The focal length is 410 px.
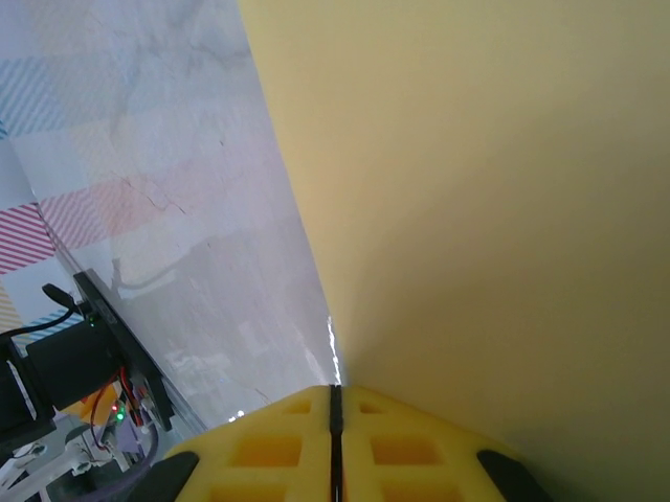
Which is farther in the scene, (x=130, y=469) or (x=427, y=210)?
(x=130, y=469)

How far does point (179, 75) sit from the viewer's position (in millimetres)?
98

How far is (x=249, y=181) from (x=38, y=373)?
1.088 feet

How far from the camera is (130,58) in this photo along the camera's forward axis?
116mm

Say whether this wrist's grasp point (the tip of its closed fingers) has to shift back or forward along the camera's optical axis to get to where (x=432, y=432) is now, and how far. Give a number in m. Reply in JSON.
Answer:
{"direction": "back", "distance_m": 0.025}

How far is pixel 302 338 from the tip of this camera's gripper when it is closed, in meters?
0.019

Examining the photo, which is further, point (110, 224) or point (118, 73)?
point (110, 224)

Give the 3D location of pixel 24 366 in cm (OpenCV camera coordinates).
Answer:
(-24.1, 9.0, 32.1)

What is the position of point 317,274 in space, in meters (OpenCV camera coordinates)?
(-0.003, 0.005, 0.086)

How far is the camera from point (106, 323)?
35.2cm

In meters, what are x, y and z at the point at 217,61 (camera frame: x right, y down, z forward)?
(-0.023, -0.039, 0.083)

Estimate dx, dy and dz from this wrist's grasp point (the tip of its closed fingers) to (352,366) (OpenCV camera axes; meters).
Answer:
(0.003, -0.010, -0.004)

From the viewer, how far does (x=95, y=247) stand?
294 millimetres

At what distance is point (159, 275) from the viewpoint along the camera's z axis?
185mm

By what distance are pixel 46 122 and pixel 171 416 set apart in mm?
229

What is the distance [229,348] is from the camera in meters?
0.150

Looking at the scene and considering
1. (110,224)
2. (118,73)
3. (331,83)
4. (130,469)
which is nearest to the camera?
(331,83)

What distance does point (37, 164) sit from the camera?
370 mm

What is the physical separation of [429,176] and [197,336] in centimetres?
14.8

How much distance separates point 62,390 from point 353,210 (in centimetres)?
36.2

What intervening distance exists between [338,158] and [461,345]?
0.035 metres

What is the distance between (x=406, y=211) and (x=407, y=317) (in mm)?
19

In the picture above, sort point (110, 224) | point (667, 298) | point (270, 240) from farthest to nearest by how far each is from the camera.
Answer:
point (110, 224), point (270, 240), point (667, 298)

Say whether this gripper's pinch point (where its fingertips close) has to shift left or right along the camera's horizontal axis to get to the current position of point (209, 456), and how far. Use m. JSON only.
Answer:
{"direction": "left", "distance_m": 0.020}

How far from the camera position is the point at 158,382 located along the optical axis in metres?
0.304

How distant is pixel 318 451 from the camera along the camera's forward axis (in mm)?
63

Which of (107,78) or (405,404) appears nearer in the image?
(405,404)
